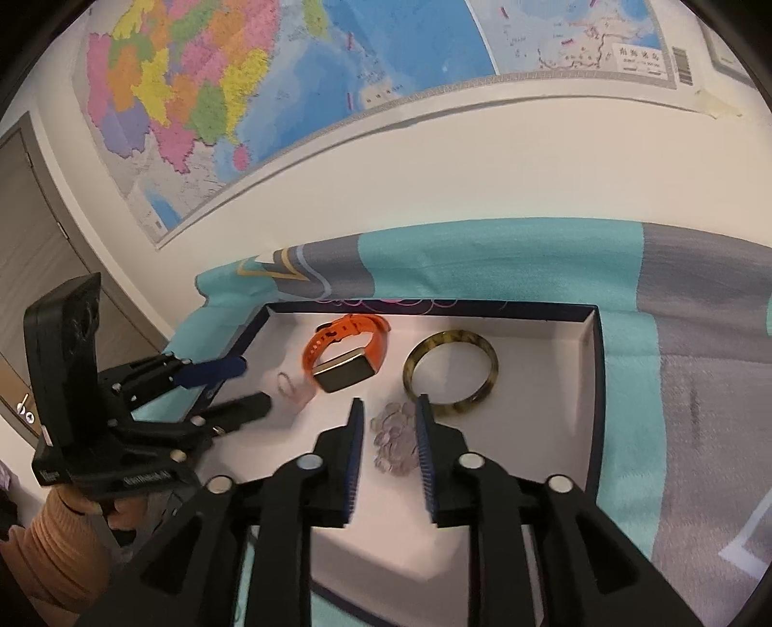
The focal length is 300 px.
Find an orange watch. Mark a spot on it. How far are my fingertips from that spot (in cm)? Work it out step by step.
Where the fingertips would meet: at (390, 415), depth ≈ 12.9 cm
Orange watch: at (357, 364), depth ≈ 19.9 cm
Ahead = object depth - fingertip depth = 19.9 - 12.9 = 7.0 cm
Right of the fingertips ≈ -2.2 cm
Down from the fingertips ≈ -1.5 cm
Straight-line distance = √(ahead² + right² + down²) = √(7.0² + (-2.2)² + (-1.5)²) = 7.5 cm
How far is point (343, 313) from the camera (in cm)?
24.6
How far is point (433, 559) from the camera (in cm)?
11.5
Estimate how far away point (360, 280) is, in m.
0.31
